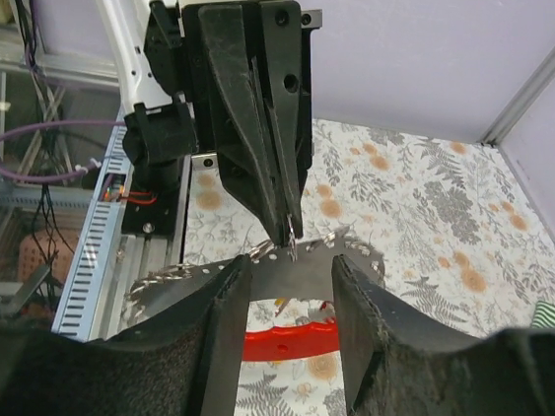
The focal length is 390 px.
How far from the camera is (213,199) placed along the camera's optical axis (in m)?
0.608

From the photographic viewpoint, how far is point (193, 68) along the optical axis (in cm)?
21.5

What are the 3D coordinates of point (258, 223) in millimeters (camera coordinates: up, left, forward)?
(-24, 28, 600)

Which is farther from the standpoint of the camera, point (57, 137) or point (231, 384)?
point (57, 137)

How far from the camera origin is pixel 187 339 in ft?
0.238

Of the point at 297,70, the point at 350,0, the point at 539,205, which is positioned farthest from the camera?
the point at 539,205

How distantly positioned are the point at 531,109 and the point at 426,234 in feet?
1.526

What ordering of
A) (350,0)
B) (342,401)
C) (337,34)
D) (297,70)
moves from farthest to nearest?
(337,34) > (350,0) > (342,401) > (297,70)

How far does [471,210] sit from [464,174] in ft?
0.342

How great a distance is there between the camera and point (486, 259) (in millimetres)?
662

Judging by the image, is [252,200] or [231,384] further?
[252,200]

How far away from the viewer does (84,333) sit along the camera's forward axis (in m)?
0.442

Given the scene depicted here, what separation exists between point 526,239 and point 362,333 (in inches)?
31.03

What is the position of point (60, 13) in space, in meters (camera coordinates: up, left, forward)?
(0.340, 0.378, 0.689)

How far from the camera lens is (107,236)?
1.731 feet

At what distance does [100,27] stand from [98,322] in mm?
539

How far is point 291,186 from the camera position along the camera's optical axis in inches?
7.47

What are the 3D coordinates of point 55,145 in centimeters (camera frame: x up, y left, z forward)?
(10.1, 35.7, 63.4)

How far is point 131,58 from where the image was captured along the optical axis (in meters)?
0.455

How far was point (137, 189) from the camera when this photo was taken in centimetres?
57.1

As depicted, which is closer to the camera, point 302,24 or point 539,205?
point 302,24

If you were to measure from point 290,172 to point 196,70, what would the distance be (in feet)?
0.264

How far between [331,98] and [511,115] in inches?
17.32
